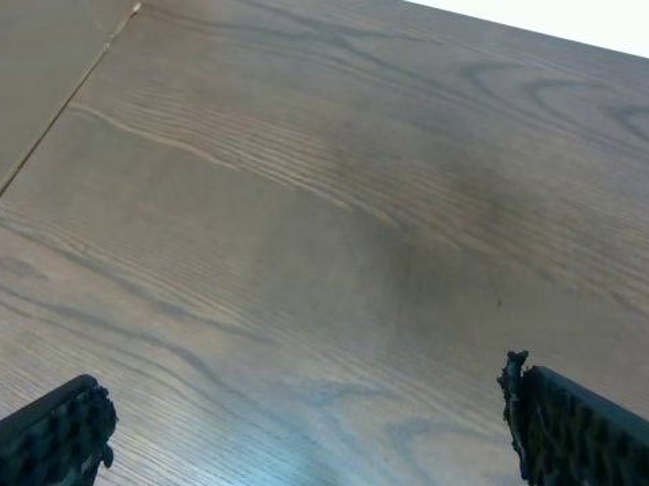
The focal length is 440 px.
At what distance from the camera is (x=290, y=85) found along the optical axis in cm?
63.0

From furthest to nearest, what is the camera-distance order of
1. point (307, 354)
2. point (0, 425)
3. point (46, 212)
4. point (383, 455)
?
point (46, 212) → point (307, 354) → point (383, 455) → point (0, 425)

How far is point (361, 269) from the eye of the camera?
52.0cm

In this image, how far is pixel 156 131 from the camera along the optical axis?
61.6 centimetres

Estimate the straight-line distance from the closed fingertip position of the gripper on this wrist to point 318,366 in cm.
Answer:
40.1

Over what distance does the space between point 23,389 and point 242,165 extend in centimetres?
37.6

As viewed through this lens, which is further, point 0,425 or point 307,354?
point 307,354

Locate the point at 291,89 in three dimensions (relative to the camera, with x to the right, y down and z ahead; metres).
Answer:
(-0.048, -0.220, 0.627)

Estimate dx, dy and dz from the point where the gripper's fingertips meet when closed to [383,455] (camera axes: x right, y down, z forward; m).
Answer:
(0.063, 0.183, 0.351)

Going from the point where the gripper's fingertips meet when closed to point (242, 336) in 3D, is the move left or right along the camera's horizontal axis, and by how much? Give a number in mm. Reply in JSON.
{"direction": "left", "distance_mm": 90}

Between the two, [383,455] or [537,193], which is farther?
[537,193]

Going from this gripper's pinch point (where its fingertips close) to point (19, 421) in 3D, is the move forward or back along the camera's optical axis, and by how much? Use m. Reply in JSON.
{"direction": "back", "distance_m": 0.027}

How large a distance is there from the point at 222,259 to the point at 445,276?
0.267m

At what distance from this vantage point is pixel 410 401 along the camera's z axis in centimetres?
46.3

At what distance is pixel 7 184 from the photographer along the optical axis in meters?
0.603

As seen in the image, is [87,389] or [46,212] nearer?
[87,389]

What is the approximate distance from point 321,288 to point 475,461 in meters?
0.238

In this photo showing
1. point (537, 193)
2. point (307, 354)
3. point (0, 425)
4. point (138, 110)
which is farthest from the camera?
point (138, 110)

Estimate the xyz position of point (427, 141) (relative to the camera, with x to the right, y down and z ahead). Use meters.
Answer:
(0.135, -0.134, 0.579)

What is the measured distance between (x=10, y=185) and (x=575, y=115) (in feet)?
2.543

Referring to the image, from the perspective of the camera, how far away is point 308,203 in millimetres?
557

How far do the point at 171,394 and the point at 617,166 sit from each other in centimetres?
59.7

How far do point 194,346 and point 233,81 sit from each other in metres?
0.383

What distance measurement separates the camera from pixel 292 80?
24.91 inches

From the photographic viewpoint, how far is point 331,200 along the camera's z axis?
0.557 meters

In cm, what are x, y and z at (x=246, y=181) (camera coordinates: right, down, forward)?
(-10.3, -8.1, 57.5)

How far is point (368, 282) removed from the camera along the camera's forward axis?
1.687 ft
